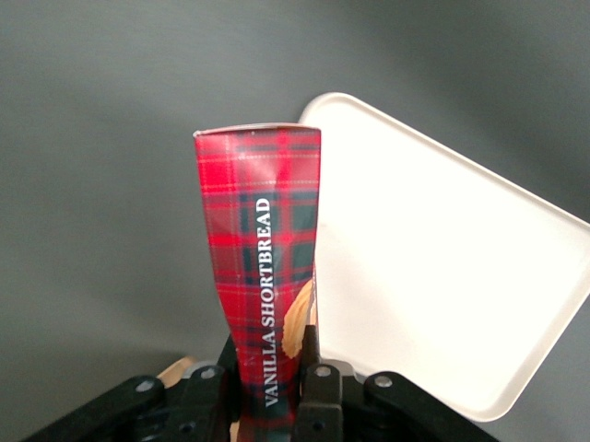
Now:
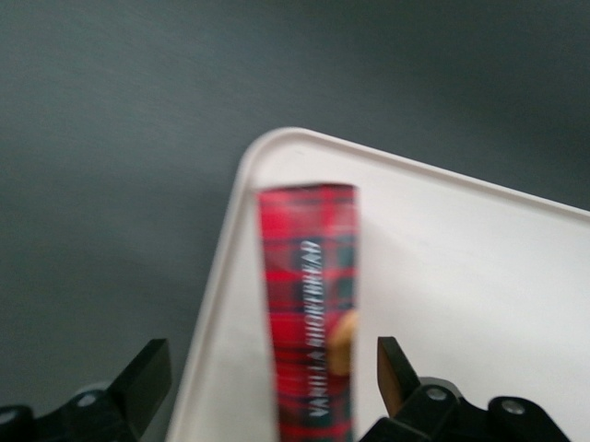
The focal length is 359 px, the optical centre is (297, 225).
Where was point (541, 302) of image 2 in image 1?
[471, 236]
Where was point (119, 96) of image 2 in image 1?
[232, 48]
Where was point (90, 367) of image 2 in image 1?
[183, 226]
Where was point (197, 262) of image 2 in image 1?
hidden
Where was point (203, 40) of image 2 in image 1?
[295, 20]
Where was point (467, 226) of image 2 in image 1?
[438, 180]
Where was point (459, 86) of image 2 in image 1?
[454, 87]
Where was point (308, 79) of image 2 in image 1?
[359, 63]
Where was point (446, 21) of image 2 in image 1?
[457, 42]
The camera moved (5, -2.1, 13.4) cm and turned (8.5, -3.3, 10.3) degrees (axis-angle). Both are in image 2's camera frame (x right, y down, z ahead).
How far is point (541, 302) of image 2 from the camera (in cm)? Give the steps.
Match in image 1: (471, 236)
Lens distortion: small
Corrected for the turn = (471, 236) rotated by (-8.5, 3.3, -10.3) degrees = (503, 256)
Parallax in y = 256 - 302 = -46 px
Pixels from centre = 256 - 225 = 31 px
Depth = (focal length * move down - pixels from centre * move ahead) / parallax = (359 * (-2.1) - 31 * 13.4) / (-46) = (-753.9 - 415.4) / (-46) = -1169.3 / (-46) = 25.4 cm
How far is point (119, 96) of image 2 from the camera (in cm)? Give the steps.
Match in image 1: (232, 48)
Lens distortion: small
Corrected for the turn = (232, 48) rotated by (-8.5, 3.3, -10.3) degrees = (232, 123)
Parallax in x = 232 - 119 = 113 px
Pixels from centre = 232 - 297 = -65 px
Depth = (focal length * move right - pixels from centre * move ahead) / parallax = (359 * 5 - (-65) * 13.4) / 113 = (1795 - (-871)) / 113 = 2666 / 113 = 23.6 cm
